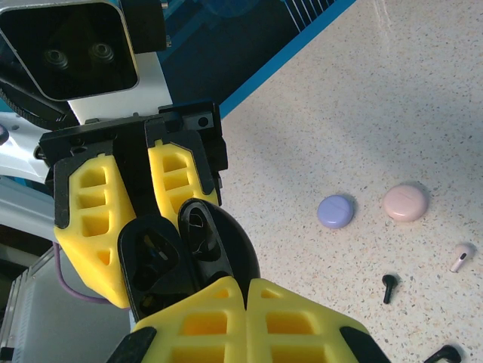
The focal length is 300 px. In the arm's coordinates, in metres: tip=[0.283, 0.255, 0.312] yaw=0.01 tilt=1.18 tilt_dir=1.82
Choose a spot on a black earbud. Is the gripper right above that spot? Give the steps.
Black earbud: at (389, 281)
Spot straight below the gripper: below the image
Error right in the image ≈ 0.017 m
Error up in the image ≈ 0.088 m
Image right, in the arm's axes = (cos(yaw), sin(yaw)) = (cos(0.01), sin(0.01)) = (1.000, 0.010)
Image up, in the arm's axes = (-sin(yaw), cos(yaw)) = (-0.010, 1.000)
Move = error right × image right + error up × image up = 0.017 × (1.000, 0.010) + 0.088 × (-0.010, 1.000) = (0.016, 0.088) m
Target = tip + move = (0.283, 0.255) + (0.016, 0.088) = (0.299, 0.343) m
Length of the move = √(0.016² + 0.088²) = 0.089 m
Lined up (within 0.02 m)? 0.089 ≥ 0.02, so no
